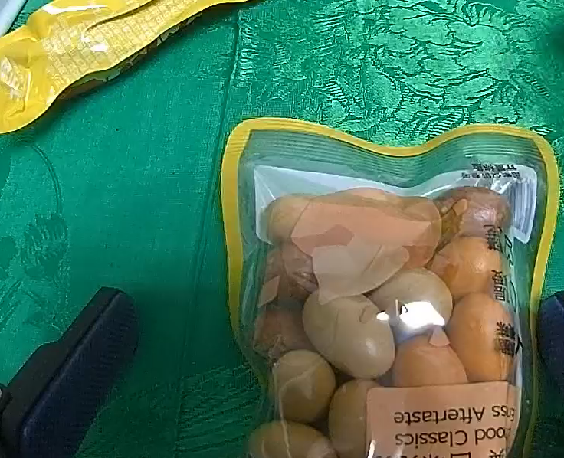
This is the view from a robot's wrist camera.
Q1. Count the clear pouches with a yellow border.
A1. There is one clear pouch with a yellow border.

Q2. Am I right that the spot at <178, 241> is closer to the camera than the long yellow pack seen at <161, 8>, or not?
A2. Yes

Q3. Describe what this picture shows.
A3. A clear, yellow-edged pouch of small brownish eggs lies on a patterned green cloth between two dark gripper fingers, with part of a yellow pack at the top left.

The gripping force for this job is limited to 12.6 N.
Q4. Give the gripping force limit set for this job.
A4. 12.6 N

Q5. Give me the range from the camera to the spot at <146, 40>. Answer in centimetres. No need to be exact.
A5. 15

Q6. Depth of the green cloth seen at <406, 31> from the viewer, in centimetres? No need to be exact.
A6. 16

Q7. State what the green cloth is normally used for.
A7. It is normally used to cover and protect a table.

